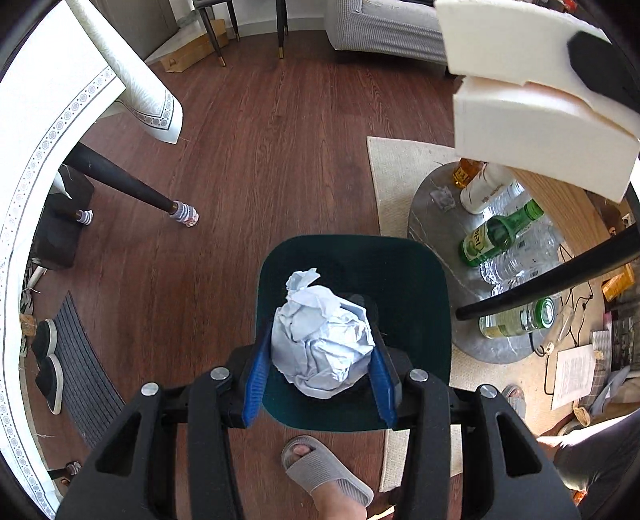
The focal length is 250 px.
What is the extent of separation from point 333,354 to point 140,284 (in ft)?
2.259

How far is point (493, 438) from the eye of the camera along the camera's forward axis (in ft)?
0.135

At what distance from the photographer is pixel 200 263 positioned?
573 millimetres

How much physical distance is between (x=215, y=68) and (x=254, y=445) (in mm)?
1515

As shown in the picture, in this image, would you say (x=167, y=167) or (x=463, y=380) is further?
(x=167, y=167)

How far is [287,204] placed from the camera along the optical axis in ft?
2.019

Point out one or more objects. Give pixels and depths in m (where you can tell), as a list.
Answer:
- white bottle (484, 190): 0.382 m
- low round grey table (436, 224): 0.452 m
- dark green trash bin (408, 280): 0.349 m
- crumpled pale-blue paper ball (322, 340): 0.087 m
- green glass bottle (500, 234)

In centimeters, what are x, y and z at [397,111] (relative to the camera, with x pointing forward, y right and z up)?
(72.8, 28.6, 55.6)

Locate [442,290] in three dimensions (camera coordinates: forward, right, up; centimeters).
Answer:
(26.9, 15.1, -3.0)

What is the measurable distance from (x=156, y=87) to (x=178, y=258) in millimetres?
444

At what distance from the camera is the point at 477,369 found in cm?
48.5

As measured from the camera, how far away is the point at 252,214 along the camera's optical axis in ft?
1.998

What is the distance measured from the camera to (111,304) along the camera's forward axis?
53.9 cm

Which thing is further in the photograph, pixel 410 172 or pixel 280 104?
pixel 280 104

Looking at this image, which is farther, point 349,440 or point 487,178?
point 349,440

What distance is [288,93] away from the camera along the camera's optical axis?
0.757 m

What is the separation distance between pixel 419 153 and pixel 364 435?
795 millimetres

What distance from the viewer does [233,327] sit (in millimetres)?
529
